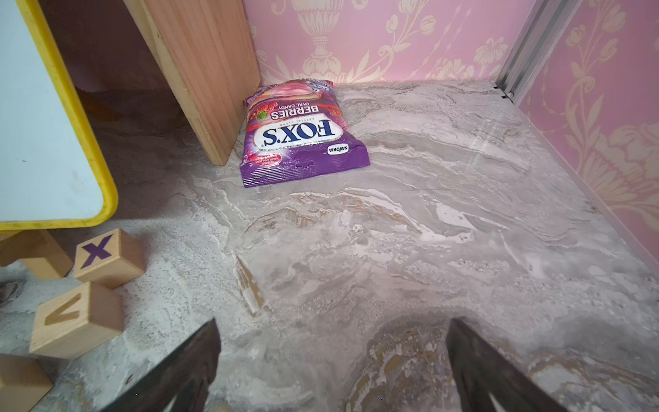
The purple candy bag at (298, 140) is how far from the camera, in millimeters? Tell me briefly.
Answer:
Maybe 245 mm.
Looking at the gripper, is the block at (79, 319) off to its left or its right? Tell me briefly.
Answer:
Should be left.
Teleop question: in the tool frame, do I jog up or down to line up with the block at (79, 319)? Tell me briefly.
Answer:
Go down.
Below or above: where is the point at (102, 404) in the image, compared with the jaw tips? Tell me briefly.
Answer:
The point at (102, 404) appears below the jaw tips in the image.
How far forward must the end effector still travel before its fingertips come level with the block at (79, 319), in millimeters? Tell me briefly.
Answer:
Roughly 34 mm.
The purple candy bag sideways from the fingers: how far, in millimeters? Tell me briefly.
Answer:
About 34 mm left.
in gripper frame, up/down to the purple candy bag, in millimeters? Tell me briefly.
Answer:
Around 33 mm up, I think.
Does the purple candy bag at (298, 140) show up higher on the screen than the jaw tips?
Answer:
Yes.
